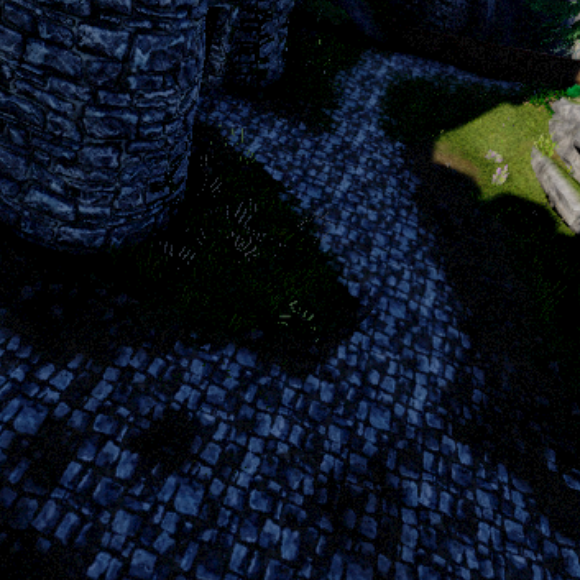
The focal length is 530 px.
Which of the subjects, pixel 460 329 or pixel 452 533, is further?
pixel 460 329

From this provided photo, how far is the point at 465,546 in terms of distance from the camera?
9571mm

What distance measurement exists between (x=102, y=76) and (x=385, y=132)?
11.5 metres

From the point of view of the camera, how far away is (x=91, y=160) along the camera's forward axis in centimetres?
901

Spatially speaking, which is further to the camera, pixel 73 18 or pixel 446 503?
pixel 446 503

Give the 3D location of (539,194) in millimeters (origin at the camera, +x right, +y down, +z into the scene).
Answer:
(7978, -3210, 17275)

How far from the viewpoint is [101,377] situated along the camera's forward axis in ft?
30.2

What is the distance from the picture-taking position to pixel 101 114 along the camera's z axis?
8.26 meters

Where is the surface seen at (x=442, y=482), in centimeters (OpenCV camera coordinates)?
(266, 329, 1023)

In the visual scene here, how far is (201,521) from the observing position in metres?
8.52

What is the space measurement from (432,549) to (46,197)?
9070 millimetres

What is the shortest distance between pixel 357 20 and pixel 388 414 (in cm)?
1813

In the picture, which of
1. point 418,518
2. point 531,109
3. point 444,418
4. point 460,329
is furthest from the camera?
point 531,109

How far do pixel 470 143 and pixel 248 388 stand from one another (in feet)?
42.3

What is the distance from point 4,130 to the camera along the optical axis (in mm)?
9073

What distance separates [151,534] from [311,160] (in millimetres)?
10304

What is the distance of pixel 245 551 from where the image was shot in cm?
849

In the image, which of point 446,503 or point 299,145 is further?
point 299,145

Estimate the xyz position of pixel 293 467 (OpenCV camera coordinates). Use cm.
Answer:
(0, 290, 953)

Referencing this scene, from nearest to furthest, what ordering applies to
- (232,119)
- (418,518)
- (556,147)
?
(418,518) → (232,119) → (556,147)

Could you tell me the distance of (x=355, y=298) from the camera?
12279mm

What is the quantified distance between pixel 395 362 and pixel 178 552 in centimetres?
555

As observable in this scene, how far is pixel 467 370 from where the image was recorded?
1211 centimetres
